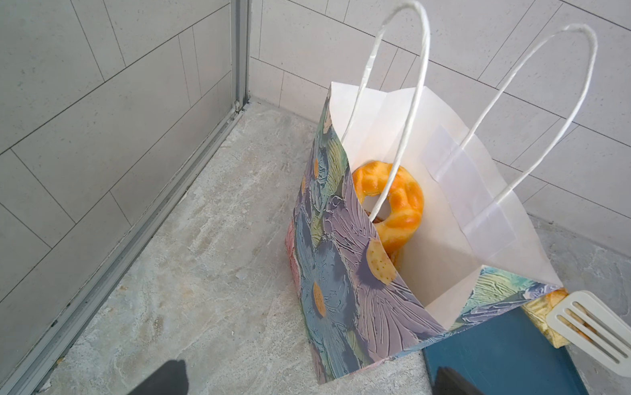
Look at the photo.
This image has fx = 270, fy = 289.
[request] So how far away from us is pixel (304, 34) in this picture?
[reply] About 22.4 in.
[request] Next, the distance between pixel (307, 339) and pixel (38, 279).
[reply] About 13.2 in.
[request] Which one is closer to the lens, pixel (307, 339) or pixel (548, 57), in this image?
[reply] Pixel (307, 339).
